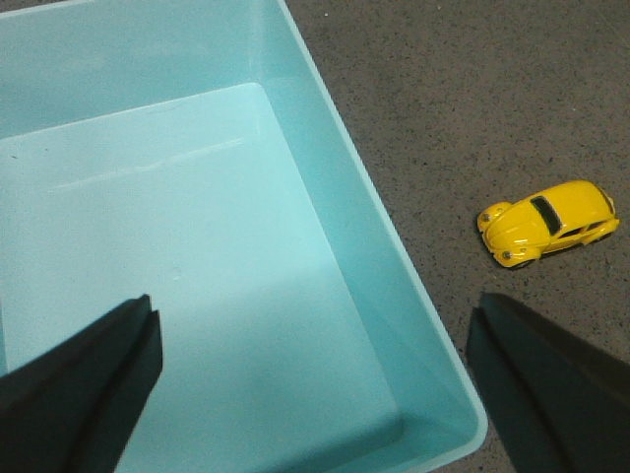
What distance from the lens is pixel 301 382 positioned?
306 millimetres

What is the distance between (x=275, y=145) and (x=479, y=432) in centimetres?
25.7

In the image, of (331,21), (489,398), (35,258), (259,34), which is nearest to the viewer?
(489,398)

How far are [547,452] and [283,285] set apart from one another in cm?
26.3

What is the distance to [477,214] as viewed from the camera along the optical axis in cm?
37.5

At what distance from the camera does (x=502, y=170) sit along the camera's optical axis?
39.5 centimetres

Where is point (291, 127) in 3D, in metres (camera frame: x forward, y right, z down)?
(0.365, -0.018, -0.066)

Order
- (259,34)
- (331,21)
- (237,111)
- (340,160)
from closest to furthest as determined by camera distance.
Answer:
(340,160) → (259,34) → (237,111) → (331,21)

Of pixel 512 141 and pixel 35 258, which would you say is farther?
pixel 512 141

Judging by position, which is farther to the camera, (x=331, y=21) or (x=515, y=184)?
(x=331, y=21)

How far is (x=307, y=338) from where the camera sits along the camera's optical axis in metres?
0.320

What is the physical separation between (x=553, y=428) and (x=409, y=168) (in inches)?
12.65

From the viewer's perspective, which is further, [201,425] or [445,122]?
[445,122]

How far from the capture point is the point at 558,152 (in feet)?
1.339

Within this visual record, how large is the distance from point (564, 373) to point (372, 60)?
40.3 centimetres

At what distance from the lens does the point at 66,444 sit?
0.245 feet

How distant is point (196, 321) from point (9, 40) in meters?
0.216

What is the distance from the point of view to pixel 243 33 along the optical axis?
1.213 feet

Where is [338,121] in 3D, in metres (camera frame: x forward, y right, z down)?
(0.278, 0.013, -0.054)

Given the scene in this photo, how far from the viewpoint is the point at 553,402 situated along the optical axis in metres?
0.078

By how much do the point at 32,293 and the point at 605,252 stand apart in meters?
0.408

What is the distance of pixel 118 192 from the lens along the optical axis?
0.359 meters

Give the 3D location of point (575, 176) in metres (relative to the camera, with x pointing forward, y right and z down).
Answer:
(0.398, 0.212, -0.031)
